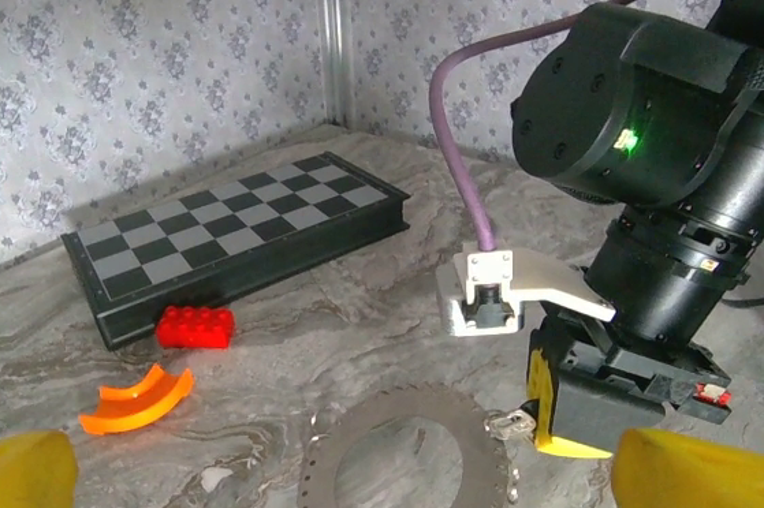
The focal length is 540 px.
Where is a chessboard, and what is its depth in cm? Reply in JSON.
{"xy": [204, 249], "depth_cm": 55.0}
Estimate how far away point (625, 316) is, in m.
0.252
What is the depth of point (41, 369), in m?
0.478
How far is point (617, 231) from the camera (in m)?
0.261
